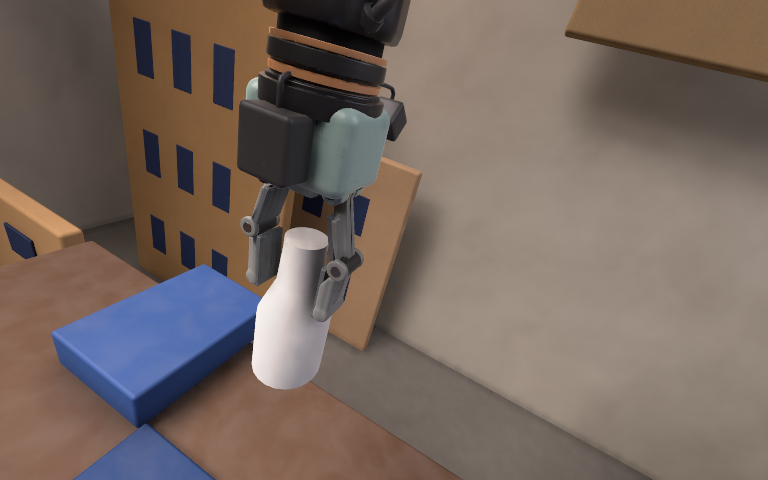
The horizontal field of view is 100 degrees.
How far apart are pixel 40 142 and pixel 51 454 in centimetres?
180.2

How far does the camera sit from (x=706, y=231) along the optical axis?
1.013 m

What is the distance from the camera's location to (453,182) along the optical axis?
1.294 meters

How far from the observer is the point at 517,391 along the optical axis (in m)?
1.491

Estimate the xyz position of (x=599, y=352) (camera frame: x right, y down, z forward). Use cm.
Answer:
(84.4, 44.1, 127.5)

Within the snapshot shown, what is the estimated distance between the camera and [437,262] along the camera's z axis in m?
1.443

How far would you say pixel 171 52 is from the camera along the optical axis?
109.6 cm

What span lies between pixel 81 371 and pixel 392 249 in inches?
38.45

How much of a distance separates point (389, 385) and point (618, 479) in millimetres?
988

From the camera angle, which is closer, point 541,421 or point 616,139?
point 616,139

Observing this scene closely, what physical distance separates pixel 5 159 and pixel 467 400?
7.507 feet

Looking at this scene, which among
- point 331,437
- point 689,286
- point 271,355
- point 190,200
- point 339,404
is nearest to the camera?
point 271,355

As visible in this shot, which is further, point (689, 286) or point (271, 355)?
point (689, 286)

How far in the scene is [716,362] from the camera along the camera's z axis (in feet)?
3.672

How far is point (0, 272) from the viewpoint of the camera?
535 mm

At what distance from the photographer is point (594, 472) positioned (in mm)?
1316

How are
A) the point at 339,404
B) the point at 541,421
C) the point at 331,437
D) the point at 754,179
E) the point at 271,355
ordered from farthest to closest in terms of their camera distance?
the point at 541,421, the point at 754,179, the point at 339,404, the point at 331,437, the point at 271,355

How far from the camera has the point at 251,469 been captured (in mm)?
386

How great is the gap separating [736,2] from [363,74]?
1.033m

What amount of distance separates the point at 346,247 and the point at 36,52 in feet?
6.581

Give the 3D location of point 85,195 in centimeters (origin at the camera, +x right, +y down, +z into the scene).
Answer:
(-159.5, -23.8, 174.1)

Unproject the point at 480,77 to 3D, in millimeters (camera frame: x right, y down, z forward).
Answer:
(336, -565, 1132)

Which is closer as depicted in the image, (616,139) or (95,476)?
(95,476)
